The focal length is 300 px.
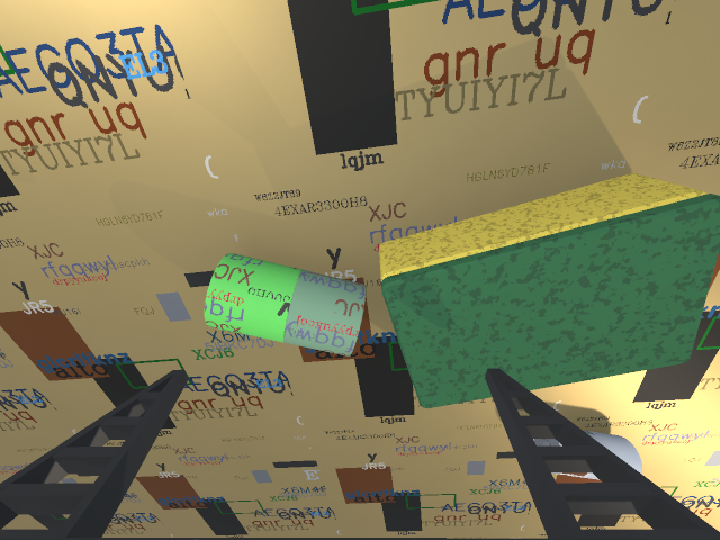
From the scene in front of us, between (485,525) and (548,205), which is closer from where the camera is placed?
(548,205)

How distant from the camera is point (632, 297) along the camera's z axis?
103 millimetres

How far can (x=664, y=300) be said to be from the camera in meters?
0.104

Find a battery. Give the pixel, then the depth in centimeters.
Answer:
[285,304], 11.8 centimeters

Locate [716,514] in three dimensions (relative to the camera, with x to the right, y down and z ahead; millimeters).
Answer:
(287, 197, 243)

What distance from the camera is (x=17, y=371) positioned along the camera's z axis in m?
0.185

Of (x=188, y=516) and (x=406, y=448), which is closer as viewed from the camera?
(x=406, y=448)

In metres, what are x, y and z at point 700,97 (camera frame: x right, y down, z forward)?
(0.120, -0.061, 0.106)

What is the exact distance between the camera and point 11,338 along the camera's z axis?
0.564 feet

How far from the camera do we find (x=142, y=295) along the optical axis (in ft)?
0.508

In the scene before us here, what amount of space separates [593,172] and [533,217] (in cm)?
3.5

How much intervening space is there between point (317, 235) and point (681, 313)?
0.454 ft

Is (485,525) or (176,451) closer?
(176,451)

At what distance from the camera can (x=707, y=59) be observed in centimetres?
10.1

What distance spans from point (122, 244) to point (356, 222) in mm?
110

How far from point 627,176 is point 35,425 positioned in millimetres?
373

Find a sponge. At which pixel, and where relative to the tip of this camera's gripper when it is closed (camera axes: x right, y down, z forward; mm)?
[554,288], offset (74, -31, -5)

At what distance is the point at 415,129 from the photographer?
4.49 inches

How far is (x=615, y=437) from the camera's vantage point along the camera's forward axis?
188mm
